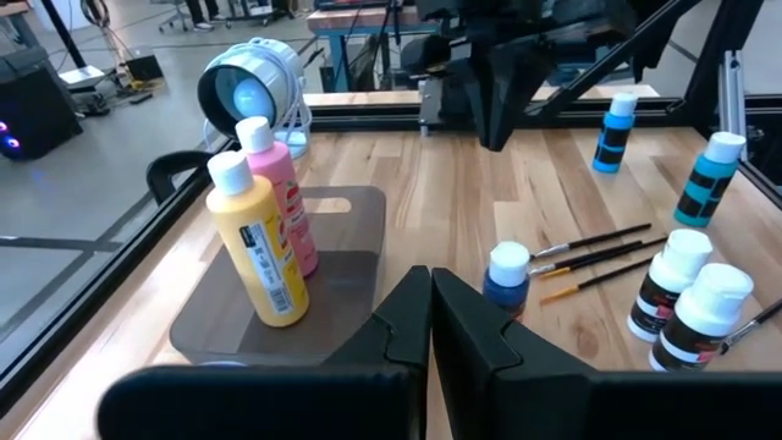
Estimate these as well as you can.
Suppose a fan blew on the thin dark-handled paintbrush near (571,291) from the side that faces away from the centre of the picture. Which way would it get pushed, left or right?
=> Left
In a horizontally flipped copy of this photo, which side of the tall yellow-orange bottle near (242,207) would the thin dark-handled paintbrush be on: left or right?
=> Left
Which has less clearance from the photo's bottom edge, the tall yellow-orange bottle near (242,207) or the thin dark-handled paintbrush?
=> The thin dark-handled paintbrush
If you tore the picture into two strips with a vertical tear separating the blue bottle near (710,177) from the tall yellow-orange bottle near (242,207), which strip would the blue bottle near (710,177) be on, the left or right strip?
=> Right
